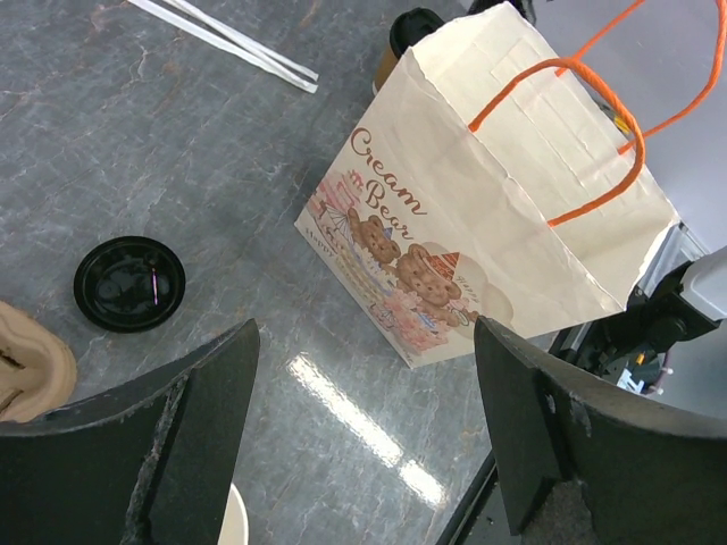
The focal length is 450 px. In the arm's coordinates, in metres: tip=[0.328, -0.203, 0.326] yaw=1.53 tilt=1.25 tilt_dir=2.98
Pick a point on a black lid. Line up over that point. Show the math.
Black lid: at (130, 278)
Where the gripper would land: (252, 399)
Gap right in the picture ≈ -0.122 m
Gap up in the picture ≈ 0.105 m
Picture right, in the arm's axes = (cos(yaw), sin(yaw)) = (cos(1.53), sin(1.53)) = (0.041, 0.999)
Picture up, in the arm's axes = (-sin(yaw), cos(yaw)) = (-0.999, 0.041)
Move = gap right · picture right + gap up · picture up = -0.122 · (0.041, 0.999) + 0.105 · (-0.999, 0.041) = (-0.110, -0.118) m
Goal = tip + move = (0.328, -0.203) + (-0.110, -0.118) = (0.218, -0.321) m
Length of the move = √((-0.110)² + (-0.118)²) = 0.161 m
Already lined up (within 0.02 m)? 0.161 ≥ 0.02, so no
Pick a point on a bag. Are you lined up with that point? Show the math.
Bag: at (425, 216)
Where the gripper would land: (252, 399)
Gap right in the picture ≈ 0.091 m
Gap up in the picture ≈ 0.119 m
Picture right, in the arm's axes = (cos(yaw), sin(yaw)) = (cos(1.53), sin(1.53)) = (0.041, 0.999)
Picture up, in the arm's axes = (-sin(yaw), cos(yaw)) = (-0.999, 0.041)
Move = gap right · picture right + gap up · picture up = 0.091 · (0.041, 0.999) + 0.119 · (-0.999, 0.041) = (-0.115, 0.096) m
Goal = tip + move = (0.328, -0.203) + (-0.115, 0.096) = (0.213, -0.107) m
Length of the move = √((-0.115)² + 0.096²) = 0.150 m
Lined up (within 0.02 m)? 0.150 ≥ 0.02, so no
